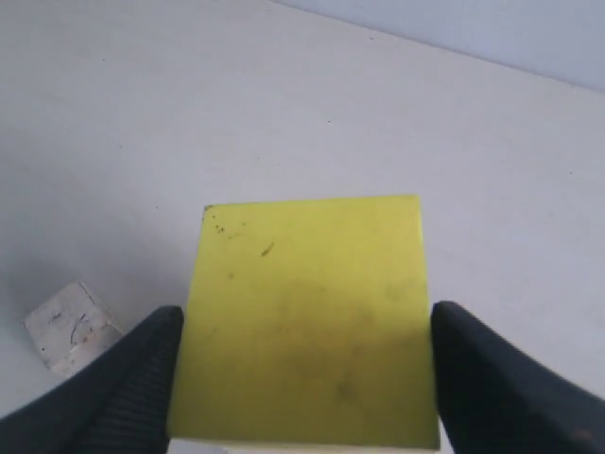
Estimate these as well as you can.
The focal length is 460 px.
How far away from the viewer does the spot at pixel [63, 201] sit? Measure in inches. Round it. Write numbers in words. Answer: fifteen inches
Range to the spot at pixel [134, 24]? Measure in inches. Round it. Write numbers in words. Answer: twenty inches
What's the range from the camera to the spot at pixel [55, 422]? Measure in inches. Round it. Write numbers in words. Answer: three inches
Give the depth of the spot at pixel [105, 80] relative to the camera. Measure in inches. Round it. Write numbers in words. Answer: eighteen inches
